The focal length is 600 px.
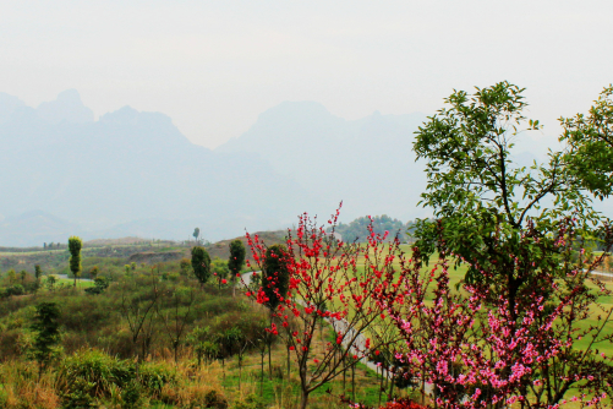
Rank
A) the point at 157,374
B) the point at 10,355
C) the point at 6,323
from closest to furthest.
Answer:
1. the point at 157,374
2. the point at 10,355
3. the point at 6,323

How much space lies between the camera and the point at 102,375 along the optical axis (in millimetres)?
15991

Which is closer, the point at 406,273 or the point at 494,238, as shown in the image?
the point at 406,273

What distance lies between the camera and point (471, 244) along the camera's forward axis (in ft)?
36.7

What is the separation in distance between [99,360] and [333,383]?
366 inches

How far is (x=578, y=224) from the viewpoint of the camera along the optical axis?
11449mm

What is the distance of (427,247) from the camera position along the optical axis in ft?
38.7

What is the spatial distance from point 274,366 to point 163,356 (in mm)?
4402

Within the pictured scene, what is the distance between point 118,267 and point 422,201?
6043 centimetres

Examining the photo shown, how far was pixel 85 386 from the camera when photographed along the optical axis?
14627mm

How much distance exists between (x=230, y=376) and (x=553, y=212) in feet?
47.3

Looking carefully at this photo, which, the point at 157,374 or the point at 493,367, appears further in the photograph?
the point at 157,374

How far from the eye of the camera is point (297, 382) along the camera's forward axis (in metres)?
19.7

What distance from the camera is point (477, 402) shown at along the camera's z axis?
791cm

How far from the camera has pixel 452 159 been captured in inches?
478

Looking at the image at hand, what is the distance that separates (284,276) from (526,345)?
59.5 feet

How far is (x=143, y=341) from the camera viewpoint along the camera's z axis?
24732 mm

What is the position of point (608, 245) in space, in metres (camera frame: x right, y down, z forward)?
(5.87, 0.80, 12.11)

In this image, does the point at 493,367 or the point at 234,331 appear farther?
the point at 234,331

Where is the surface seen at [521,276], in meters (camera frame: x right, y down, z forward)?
(3.71, 1.24, 10.70)

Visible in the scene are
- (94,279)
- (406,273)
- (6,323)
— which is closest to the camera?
(406,273)

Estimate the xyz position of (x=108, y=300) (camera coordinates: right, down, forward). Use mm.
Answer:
(-12213, 5890, 35935)

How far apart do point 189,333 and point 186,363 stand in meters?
9.34
